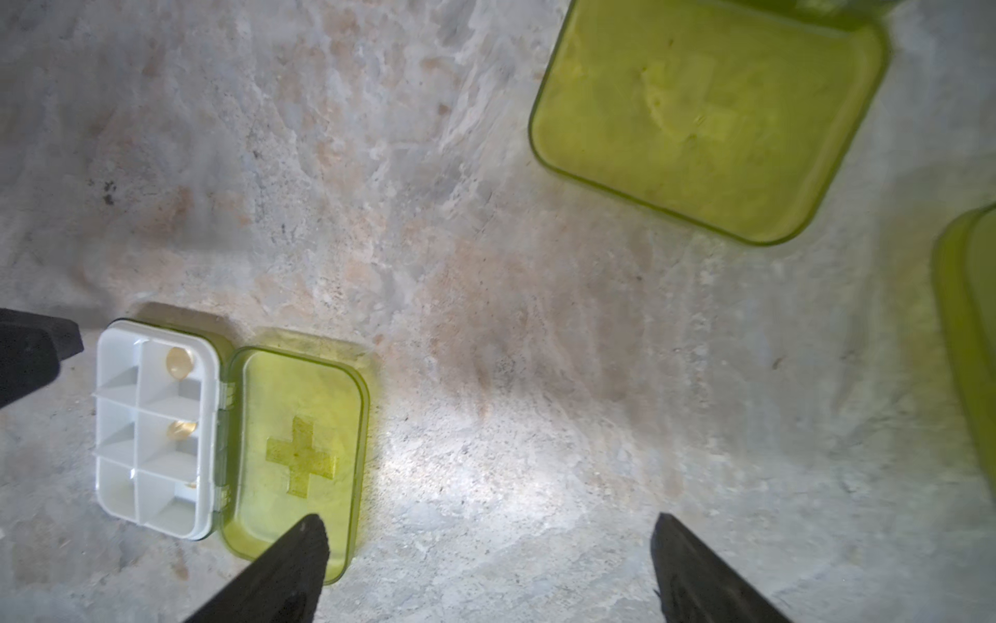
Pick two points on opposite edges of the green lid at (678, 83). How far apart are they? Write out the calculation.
Actual size ≈ 10.7 cm
Opposite edges: (558, 39), (846, 145)
Size in the image = √((846 - 558)² + (145 - 39)²) = 307 px
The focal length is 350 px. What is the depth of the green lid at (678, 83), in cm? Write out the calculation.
Distance = focal length · actual size / size in the image = 350 · 10.7 / 307 = 12.2 cm
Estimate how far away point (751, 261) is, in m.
0.129
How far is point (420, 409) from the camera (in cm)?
15.9
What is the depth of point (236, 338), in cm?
17.4
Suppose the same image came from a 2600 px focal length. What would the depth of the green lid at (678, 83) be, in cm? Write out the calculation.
Distance = focal length · actual size / size in the image = 2600 · 10.7 / 307 = 90.6 cm
